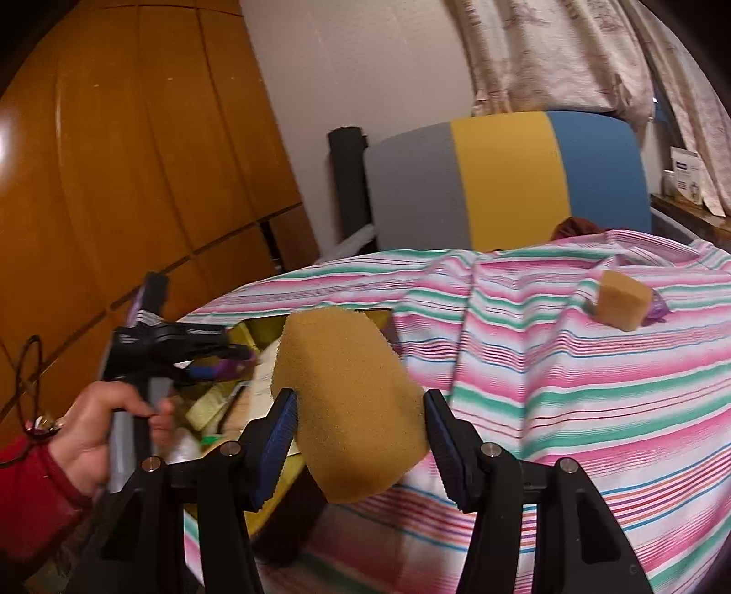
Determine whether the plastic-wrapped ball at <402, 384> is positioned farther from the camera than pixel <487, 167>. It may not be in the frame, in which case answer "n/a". n/a
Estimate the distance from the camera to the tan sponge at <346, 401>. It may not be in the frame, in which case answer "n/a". Approximately 10.5 cm
